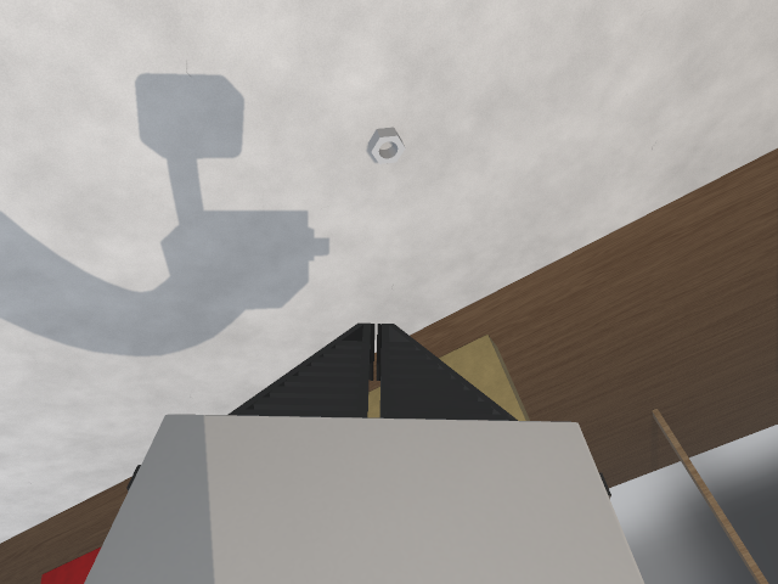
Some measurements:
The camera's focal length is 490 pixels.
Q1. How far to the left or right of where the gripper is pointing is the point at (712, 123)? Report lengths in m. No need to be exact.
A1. 0.25 metres right

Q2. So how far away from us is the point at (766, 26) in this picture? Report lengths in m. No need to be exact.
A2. about 0.32 metres

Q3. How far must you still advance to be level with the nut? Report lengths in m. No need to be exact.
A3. about 0.20 metres

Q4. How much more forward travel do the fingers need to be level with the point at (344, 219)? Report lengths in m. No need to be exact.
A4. about 0.21 metres

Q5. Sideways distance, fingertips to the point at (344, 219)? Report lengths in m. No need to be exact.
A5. 0.03 metres left

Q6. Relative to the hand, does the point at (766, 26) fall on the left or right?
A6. right

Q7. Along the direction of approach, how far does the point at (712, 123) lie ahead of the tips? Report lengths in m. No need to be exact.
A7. about 0.26 metres

